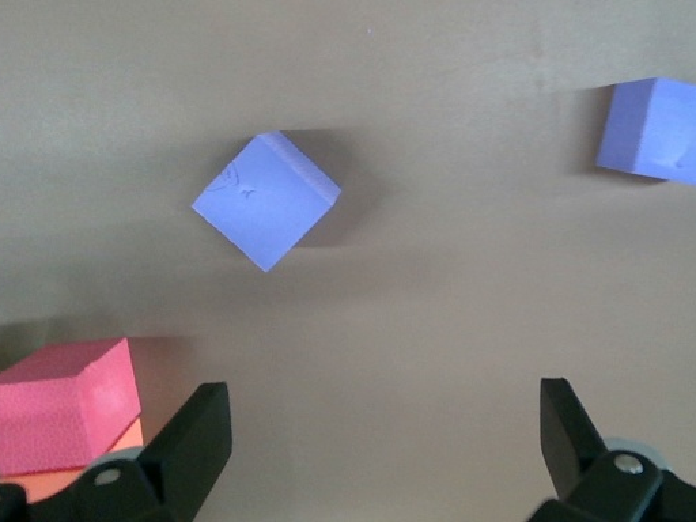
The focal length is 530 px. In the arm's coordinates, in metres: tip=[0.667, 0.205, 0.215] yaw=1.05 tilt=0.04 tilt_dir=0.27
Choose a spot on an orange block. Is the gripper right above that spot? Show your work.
Orange block: pixel (41, 484)
Going straight down, the gripper lands at: (394, 238)
Error right in the picture ≈ -0.226 m
Error up in the picture ≈ -0.141 m
Picture right, in the arm's axes = (cos(yaw), sin(yaw)) = (cos(1.05), sin(1.05)) = (0.498, 0.867)
Picture up, in the arm's axes = (-sin(yaw), cos(yaw)) = (-0.867, 0.498)
Move = error right × picture right + error up × picture up = -0.226 × (0.498, 0.867) + (-0.141) × (-0.867, 0.498) = (0.010, -0.266) m
New position = tip + move = (0.667, 0.205) + (0.010, -0.266) = (0.677, -0.061) m
Distance to move = √(0.010² + (-0.266)²) = 0.266 m
Lined up (within 0.02 m)? 0.266 ≥ 0.02, so no
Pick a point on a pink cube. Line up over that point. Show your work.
Pink cube: pixel (59, 407)
Going straight down, the gripper lands at: (394, 238)
Error right in the picture ≈ -0.209 m
Error up in the picture ≈ -0.089 m
Picture right, in the arm's axes = (cos(yaw), sin(yaw)) = (cos(1.05), sin(1.05)) = (0.498, 0.867)
Picture up, in the arm's axes = (-sin(yaw), cos(yaw)) = (-0.867, 0.498)
Move = error right × picture right + error up × picture up = -0.209 × (0.498, 0.867) + (-0.089) × (-0.867, 0.498) = (-0.027, -0.226) m
New position = tip + move = (0.667, 0.205) + (-0.027, -0.226) = (0.640, -0.021) m
Distance to move = √((-0.027)² + (-0.226)²) = 0.228 m
Lined up before the move (within 0.02 m)? 0.228 ≥ 0.02, so no
